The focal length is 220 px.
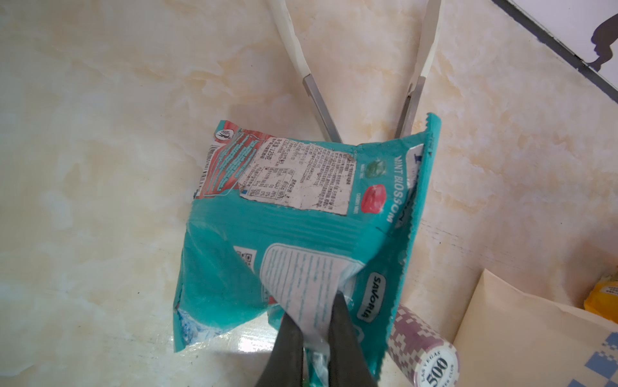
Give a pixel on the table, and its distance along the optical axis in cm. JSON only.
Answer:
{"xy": [100, 134], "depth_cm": 15.3}

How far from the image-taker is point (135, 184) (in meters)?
0.159

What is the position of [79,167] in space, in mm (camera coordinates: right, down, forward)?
(-163, -11, 150)

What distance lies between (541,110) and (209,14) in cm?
38.2

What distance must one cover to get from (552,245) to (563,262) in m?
0.031

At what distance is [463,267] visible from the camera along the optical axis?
241 millimetres

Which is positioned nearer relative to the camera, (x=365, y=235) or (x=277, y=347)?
(x=277, y=347)

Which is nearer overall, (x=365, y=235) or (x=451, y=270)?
(x=365, y=235)

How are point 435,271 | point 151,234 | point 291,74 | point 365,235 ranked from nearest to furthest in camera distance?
point 365,235, point 151,234, point 291,74, point 435,271

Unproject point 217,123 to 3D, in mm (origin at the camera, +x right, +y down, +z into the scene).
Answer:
(-76, -45, 172)

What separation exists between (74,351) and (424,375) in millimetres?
243

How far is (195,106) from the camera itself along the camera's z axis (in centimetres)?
16.8

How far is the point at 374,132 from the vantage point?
0.207m

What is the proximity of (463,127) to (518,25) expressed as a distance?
0.144 metres

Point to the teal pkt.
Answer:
[267, 234]

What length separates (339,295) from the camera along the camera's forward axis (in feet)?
0.267

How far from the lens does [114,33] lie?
154 millimetres

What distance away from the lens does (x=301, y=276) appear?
0.083 meters

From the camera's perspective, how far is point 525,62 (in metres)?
0.260
